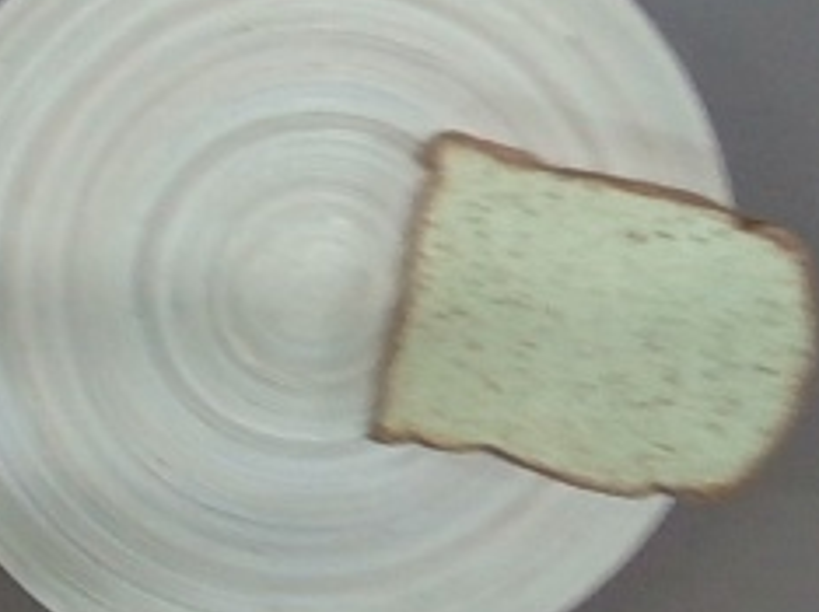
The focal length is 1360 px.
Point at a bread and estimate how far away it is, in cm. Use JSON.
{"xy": [596, 319], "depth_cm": 47.3}
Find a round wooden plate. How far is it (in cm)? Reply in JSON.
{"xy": [152, 288], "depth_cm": 50.5}
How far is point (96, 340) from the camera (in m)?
0.505
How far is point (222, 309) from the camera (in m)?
0.509
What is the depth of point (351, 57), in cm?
48.3
